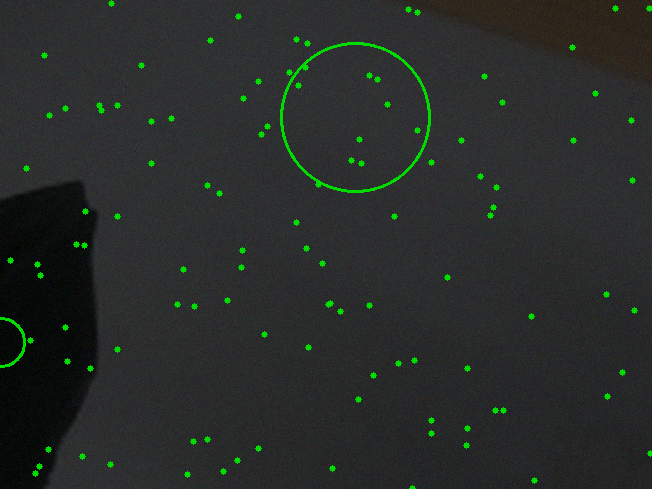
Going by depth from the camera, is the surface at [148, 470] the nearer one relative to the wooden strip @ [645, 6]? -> yes
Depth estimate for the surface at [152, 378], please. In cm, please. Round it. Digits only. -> 23
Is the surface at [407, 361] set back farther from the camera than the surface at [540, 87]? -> no
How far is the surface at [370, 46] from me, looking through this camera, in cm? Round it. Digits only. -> 28
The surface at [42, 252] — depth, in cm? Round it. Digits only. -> 8
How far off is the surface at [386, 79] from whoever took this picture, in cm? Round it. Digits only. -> 27
